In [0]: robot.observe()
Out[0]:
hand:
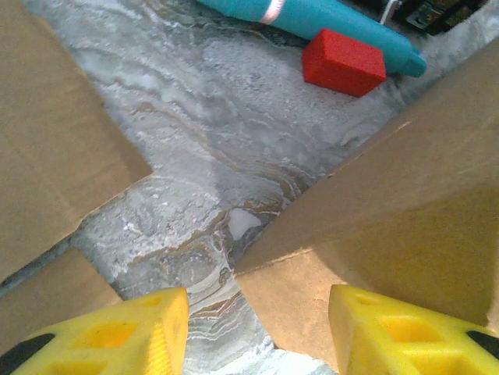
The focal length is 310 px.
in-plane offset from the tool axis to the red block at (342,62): 6 centimetres right; 6 centimetres up
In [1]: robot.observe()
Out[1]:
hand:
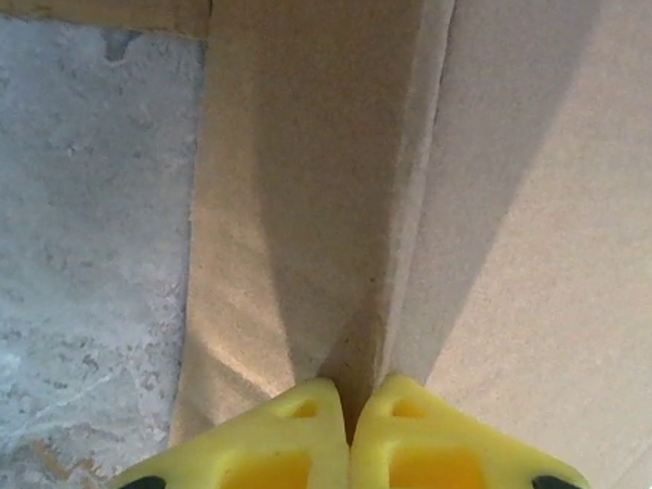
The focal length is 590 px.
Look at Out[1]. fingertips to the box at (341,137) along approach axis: 1 centimetre
